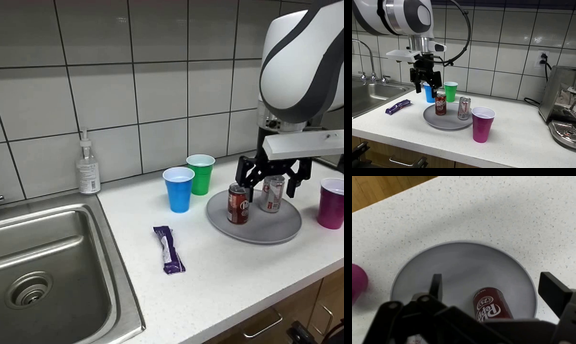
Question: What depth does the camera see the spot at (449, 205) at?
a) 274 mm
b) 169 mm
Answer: a

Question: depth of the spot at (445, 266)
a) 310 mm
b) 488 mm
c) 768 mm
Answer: a

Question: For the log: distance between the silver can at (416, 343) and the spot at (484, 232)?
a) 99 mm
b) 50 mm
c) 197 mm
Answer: c

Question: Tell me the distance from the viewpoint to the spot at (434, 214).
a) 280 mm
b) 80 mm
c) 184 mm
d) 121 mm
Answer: a

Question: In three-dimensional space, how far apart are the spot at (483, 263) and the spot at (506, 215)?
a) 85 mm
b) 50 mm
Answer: a

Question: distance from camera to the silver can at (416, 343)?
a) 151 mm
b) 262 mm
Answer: b

